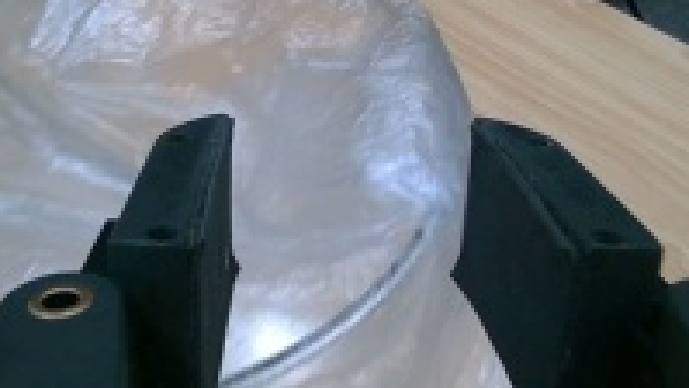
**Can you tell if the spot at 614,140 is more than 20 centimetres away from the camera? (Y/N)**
Y

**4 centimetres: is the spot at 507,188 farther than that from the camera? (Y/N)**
Y

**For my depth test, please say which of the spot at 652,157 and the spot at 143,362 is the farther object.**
the spot at 652,157

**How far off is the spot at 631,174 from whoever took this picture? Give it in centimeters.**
approx. 39.2 centimetres

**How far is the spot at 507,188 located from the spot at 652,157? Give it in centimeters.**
approx. 34.5 centimetres

